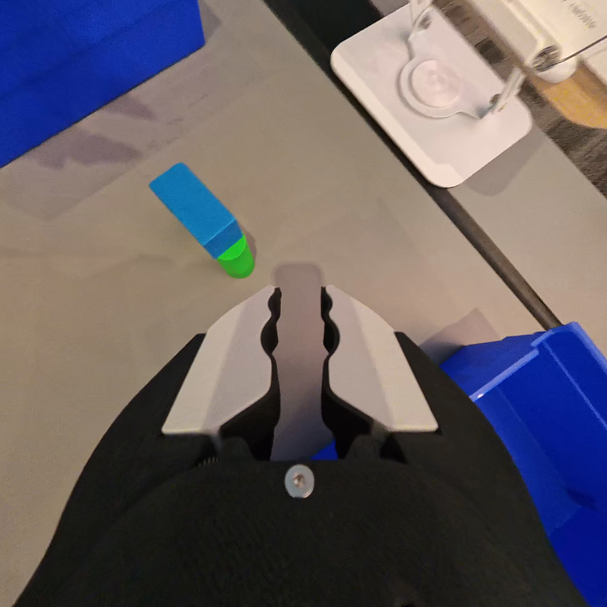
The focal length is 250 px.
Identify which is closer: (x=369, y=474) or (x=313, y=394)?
(x=369, y=474)

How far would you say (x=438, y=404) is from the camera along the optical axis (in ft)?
0.229

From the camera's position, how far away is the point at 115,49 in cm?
24.7

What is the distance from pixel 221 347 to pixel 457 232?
30.2 cm

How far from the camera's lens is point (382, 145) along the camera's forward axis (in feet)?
0.981

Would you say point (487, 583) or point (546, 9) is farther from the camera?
point (546, 9)

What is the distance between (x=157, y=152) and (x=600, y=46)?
357 millimetres

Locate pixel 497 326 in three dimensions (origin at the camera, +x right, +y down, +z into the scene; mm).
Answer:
(210, 25, 275)

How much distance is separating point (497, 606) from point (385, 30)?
483mm

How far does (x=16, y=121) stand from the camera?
0.790ft

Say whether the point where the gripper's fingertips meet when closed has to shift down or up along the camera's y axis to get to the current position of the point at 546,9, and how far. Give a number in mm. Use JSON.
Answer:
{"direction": "up", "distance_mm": 172}

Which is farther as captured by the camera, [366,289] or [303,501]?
[366,289]

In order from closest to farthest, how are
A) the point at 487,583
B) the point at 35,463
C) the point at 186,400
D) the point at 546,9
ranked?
the point at 487,583, the point at 186,400, the point at 546,9, the point at 35,463

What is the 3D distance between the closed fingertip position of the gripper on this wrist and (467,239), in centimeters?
24.5

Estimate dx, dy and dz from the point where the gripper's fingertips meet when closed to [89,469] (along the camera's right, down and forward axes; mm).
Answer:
(-45, 43, -90)

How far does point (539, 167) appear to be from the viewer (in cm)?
31.0

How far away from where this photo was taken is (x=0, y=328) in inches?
9.46

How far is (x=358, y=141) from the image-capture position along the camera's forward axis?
298 millimetres

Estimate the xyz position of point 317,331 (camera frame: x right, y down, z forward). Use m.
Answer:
(0.014, 0.029, 0.261)

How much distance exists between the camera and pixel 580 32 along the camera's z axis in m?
0.150

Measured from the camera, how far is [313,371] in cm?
25.5

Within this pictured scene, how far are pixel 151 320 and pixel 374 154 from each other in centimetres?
30.5

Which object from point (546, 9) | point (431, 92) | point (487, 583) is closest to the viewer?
point (487, 583)

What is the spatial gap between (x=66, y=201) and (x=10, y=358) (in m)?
0.162

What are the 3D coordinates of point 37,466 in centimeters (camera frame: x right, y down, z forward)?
(-23.4, 14.4, 22.5)

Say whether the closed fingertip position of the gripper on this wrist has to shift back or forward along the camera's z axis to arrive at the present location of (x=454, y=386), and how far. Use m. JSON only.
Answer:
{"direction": "back", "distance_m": 0.070}

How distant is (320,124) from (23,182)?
0.322 m
